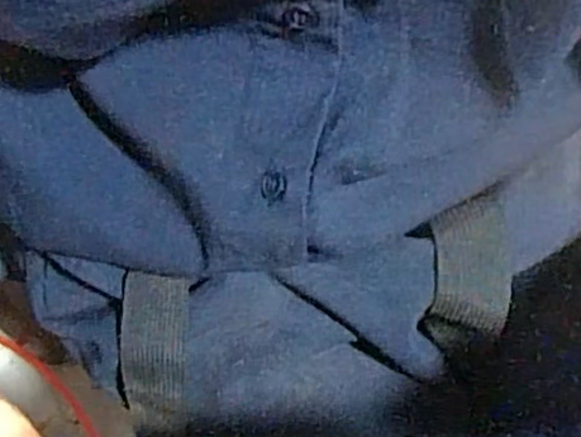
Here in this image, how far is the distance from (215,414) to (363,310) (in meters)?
0.09

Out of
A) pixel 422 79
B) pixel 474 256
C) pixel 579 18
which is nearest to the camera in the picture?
pixel 579 18

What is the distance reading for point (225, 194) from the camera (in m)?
0.31

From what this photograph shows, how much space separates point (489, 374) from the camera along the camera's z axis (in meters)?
0.36

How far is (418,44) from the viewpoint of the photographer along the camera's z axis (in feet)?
0.95

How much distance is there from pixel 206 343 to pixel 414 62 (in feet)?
0.50

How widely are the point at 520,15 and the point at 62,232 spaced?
21.0 centimetres

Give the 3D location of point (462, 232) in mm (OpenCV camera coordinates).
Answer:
(72, 7, 332)

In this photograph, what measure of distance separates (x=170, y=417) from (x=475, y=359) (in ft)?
0.48

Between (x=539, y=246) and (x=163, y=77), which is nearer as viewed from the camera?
(x=163, y=77)

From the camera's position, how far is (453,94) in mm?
287

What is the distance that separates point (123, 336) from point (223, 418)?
62 millimetres

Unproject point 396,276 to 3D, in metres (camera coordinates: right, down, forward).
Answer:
(0.044, 0.025, 0.327)

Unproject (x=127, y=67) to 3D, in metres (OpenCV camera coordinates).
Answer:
(-0.066, -0.059, 0.310)

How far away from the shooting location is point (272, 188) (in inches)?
11.79

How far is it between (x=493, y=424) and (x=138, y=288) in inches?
6.91

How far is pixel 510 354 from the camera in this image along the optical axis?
35.7cm

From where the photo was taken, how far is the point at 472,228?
1.095 ft

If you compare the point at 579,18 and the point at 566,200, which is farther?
the point at 566,200

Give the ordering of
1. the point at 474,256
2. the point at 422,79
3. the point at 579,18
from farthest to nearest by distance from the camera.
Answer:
1. the point at 474,256
2. the point at 422,79
3. the point at 579,18

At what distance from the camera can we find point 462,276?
1.069 feet

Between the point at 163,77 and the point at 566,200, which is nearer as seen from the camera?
the point at 163,77

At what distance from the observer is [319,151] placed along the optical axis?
0.962 ft
